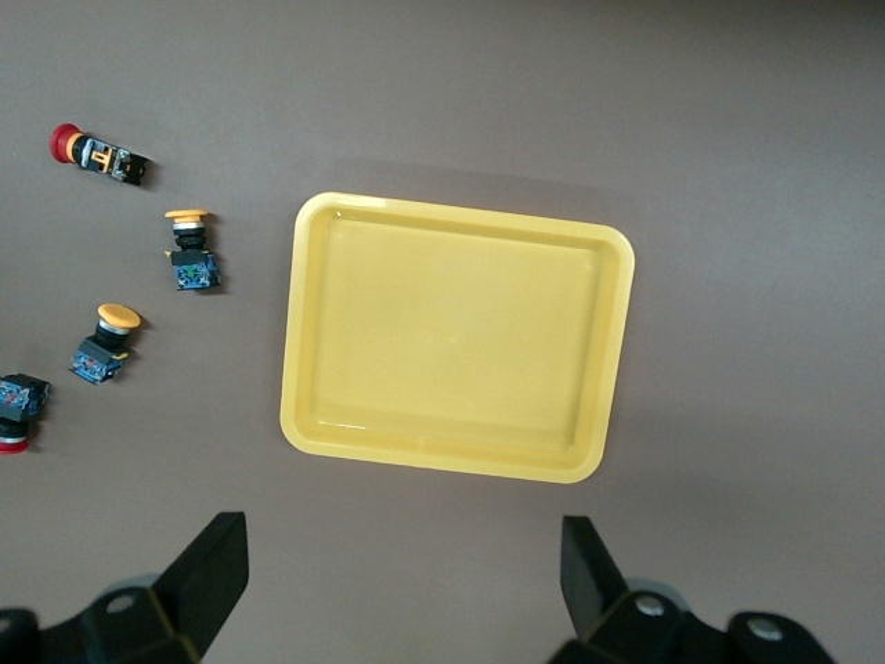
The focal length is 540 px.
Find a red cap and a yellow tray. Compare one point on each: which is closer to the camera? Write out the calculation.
Red cap: pixel (65, 130), depth ≈ 50.5 cm
Yellow tray: pixel (452, 335), depth ≈ 56.1 cm
Depths: 50.5 < 56.1
Closer: red cap
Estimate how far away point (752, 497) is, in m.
0.58
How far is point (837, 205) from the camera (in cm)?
53.9
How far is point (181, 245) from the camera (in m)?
0.53
